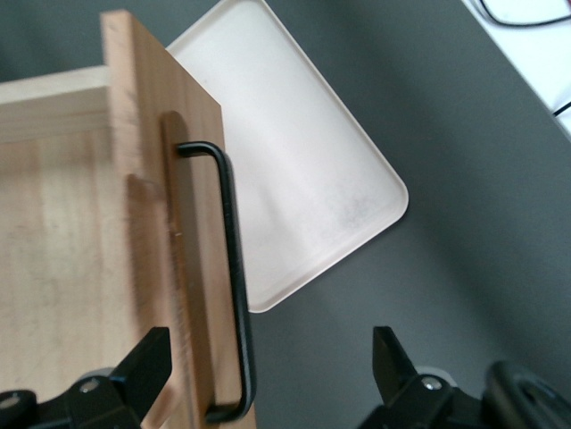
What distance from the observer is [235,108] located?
0.477 metres

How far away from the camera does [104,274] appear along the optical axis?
0.276 metres

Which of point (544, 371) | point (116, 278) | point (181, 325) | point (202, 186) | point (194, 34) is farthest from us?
point (194, 34)

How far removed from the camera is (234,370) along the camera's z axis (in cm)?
24.7

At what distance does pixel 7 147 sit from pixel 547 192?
22.15 inches

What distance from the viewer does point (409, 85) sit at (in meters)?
0.436

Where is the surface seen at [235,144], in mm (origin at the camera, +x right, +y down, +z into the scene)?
(-76, -97, 476)

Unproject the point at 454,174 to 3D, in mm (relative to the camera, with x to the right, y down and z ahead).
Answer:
(205, -50, 427)

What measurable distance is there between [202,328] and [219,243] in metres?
0.067

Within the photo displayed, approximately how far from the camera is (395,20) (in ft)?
1.443

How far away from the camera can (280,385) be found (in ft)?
1.523

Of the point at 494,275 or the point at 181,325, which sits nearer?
the point at 181,325

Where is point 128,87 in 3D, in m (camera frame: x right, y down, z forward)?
(-0.082, -0.065, 0.174)

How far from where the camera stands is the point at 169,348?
0.463ft

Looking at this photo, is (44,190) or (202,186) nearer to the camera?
(202,186)

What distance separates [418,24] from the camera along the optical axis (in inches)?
17.12

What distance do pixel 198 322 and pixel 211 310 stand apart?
0.019 m

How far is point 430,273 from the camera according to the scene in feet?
1.414

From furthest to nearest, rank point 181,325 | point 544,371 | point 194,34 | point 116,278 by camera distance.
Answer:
point 194,34
point 544,371
point 116,278
point 181,325

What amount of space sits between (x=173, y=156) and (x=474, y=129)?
377mm

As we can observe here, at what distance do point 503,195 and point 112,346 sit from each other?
0.447 metres

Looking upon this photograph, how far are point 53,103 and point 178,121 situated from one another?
0.096 metres

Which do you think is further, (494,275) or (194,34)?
(194,34)
